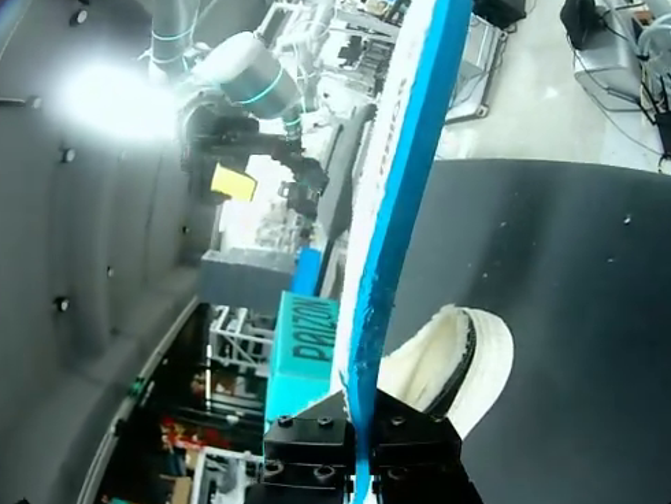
Between the point at (206, 481) and the point at (563, 414), the more distant from the lens is the point at (206, 481).
Checking the point at (370, 422) against the point at (184, 447), the farther from the camera turns out to be the point at (184, 447).
The point at (137, 215) sits 3.1 meters from the camera.
